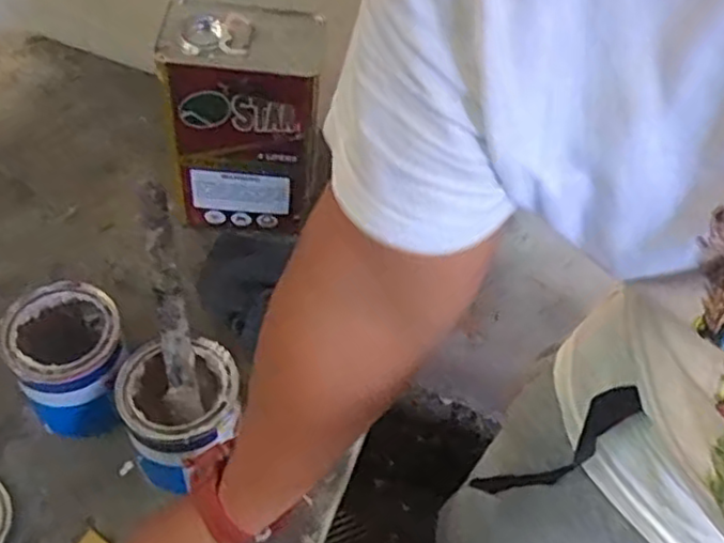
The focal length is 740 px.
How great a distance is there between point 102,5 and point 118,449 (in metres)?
0.903

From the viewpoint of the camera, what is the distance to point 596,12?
0.757 ft

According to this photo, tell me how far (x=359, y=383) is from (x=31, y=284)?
0.586 metres

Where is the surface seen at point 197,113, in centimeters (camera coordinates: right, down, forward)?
(-17.1, -16.3, 76.1)

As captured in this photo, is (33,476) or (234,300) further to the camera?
(234,300)

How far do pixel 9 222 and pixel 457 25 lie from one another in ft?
2.544

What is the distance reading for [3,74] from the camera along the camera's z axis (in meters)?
1.022

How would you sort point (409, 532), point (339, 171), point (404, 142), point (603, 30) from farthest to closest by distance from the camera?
1. point (409, 532)
2. point (339, 171)
3. point (404, 142)
4. point (603, 30)

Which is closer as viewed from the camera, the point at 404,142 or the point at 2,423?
the point at 404,142

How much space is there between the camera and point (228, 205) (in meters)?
0.876

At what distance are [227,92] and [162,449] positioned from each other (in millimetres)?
352

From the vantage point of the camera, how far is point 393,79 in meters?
0.277

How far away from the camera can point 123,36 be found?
4.660ft

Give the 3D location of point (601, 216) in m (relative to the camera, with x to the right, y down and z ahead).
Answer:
(0.096, -0.022, 0.295)

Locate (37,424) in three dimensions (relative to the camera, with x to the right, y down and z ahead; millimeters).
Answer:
(-328, 155, 741)

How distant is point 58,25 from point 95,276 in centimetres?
69.6

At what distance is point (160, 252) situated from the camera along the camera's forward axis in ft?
2.090

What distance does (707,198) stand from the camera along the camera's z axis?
260mm

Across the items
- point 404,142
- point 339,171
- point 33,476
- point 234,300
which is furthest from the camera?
point 234,300

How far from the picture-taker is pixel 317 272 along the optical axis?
367mm

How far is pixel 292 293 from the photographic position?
0.378 m

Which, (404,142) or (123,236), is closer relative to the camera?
(404,142)

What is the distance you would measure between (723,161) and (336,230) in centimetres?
17.3
